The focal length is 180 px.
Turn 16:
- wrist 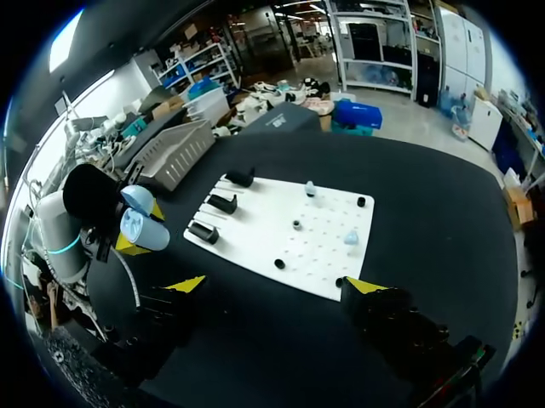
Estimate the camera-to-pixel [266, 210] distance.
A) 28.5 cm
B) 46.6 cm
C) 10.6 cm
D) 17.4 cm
A)
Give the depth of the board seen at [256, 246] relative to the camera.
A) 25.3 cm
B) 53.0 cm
A)
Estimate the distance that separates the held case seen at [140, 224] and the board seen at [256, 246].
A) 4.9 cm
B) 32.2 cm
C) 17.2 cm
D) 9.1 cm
C)
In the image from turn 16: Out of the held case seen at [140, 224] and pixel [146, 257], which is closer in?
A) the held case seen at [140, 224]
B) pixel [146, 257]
A)
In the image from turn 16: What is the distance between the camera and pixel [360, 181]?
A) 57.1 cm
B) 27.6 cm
B)
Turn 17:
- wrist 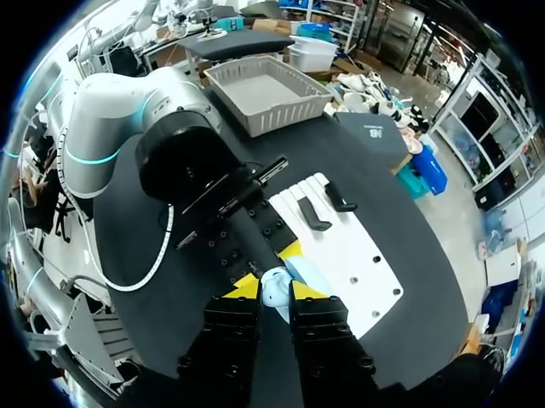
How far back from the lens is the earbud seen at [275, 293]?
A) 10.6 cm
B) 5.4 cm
A)
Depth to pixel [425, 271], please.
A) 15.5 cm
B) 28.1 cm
B)
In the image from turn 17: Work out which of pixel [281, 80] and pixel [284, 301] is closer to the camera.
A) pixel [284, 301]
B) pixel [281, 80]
A)
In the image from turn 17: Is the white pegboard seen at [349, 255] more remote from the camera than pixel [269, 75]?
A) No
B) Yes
A)
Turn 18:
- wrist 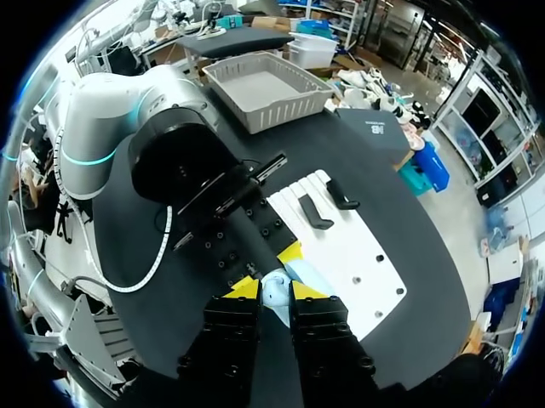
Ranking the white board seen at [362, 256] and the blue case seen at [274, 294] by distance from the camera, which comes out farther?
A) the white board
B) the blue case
A)
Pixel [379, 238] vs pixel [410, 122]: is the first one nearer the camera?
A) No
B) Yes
B)
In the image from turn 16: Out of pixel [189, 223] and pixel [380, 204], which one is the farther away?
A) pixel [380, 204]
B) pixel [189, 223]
B)
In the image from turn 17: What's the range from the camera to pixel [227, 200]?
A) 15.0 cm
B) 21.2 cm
A)
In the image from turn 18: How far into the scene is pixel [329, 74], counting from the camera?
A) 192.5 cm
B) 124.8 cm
B)
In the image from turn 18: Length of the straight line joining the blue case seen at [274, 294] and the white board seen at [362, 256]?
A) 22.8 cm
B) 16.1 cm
A)
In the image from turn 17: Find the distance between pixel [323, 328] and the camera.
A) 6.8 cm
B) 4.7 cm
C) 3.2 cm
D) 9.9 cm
A)
